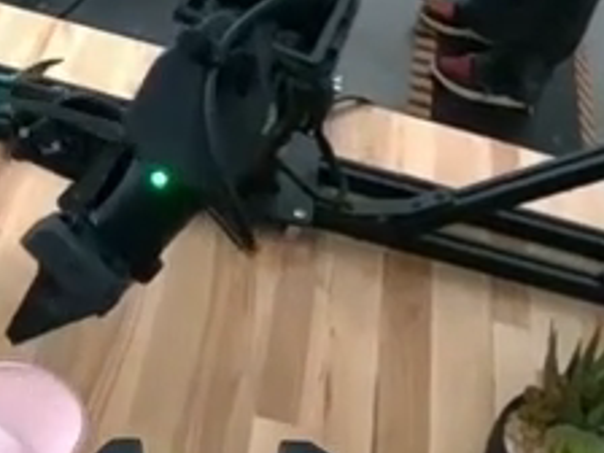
**dist the point at <551, 222> to the point at <14, 411>, in cm? Digits only.**
53.9

**If you measured from the camera, would the point at <90, 200> or the point at <214, 279> be closer?**
point at <90, 200>

**What's the distance from my viewpoint to the point at <101, 74>, in cm? Digits only.**
83.9

**Tell me the distance between the point at <206, 219> and the point at <214, 279>. [cm] Digits only.**
6.5

**Out of the point at <6, 295> and the point at <14, 411>, which one is the farther away?**
point at <6, 295>

**How far into the scene is the point at <206, 219>, counting from the camera, in cm? Digits only.**
75.2

**From where this photo was taken, how far away is the point at <551, 222>, in cm? Digits only.**
84.5

**What distance separates the point at <90, 200> from the point at <101, 74>, in cm? Digits only.**
39.7

